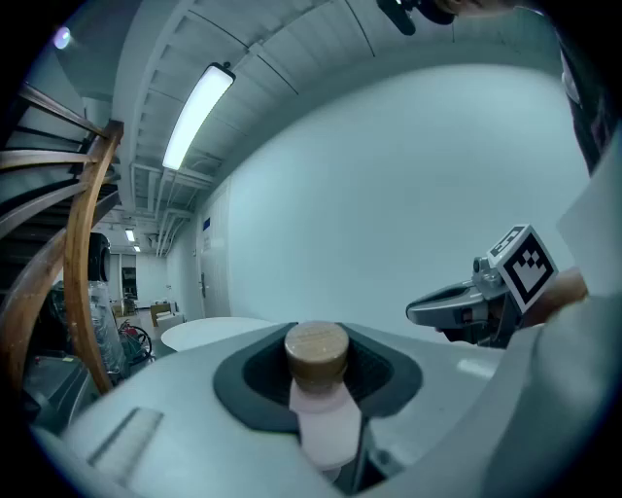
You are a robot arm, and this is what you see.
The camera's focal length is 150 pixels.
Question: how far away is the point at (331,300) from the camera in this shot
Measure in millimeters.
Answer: 680 mm

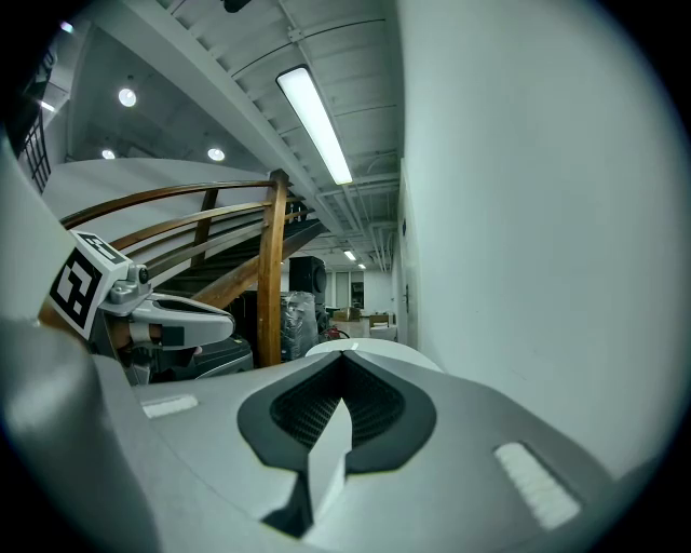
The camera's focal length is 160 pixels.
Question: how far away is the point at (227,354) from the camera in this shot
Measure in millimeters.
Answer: 846 mm

